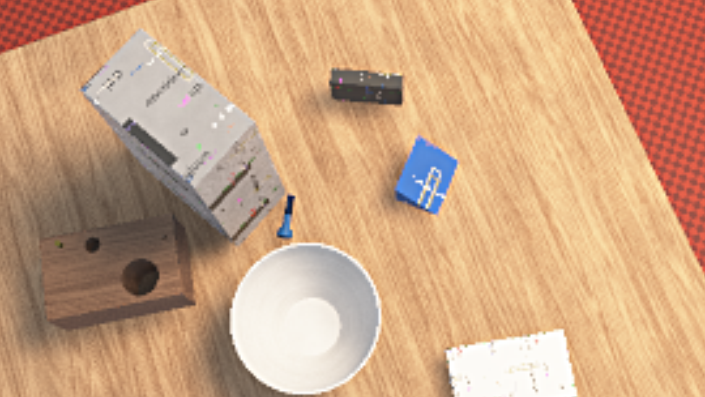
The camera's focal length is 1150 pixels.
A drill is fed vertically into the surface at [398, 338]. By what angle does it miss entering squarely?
about 0°
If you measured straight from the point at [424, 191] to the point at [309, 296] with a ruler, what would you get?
about 15.1 centimeters
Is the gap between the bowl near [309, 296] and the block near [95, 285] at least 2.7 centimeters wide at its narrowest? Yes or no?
yes
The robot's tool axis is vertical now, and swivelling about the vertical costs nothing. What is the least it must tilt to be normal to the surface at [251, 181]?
about 90°
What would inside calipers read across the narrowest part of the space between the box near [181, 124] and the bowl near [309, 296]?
about 3.9 centimeters
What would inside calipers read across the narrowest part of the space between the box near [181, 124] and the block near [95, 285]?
about 1.9 centimeters
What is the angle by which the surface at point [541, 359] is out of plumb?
about 90°
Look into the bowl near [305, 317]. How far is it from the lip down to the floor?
about 5.9 centimeters
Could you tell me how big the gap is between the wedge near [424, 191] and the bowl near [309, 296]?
about 8.4 centimeters
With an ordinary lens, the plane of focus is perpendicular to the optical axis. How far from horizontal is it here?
about 15°
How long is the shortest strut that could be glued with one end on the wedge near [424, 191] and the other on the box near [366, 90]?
about 4.6 centimeters
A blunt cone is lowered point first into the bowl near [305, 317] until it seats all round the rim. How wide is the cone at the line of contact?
about 13.3 centimeters
